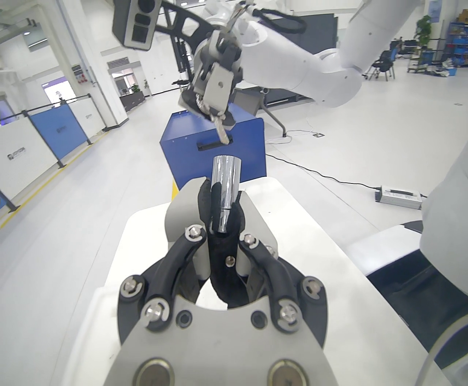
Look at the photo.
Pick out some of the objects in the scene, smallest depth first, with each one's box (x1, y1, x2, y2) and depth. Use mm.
- blue metal box: [160, 104, 266, 189]; 675 mm
- large black screen: [265, 14, 337, 104]; 2452 mm
- blue partition panel: [30, 105, 87, 159]; 3514 mm
- black office chair: [369, 47, 398, 82]; 4025 mm
- white partition panel: [69, 98, 106, 137]; 4477 mm

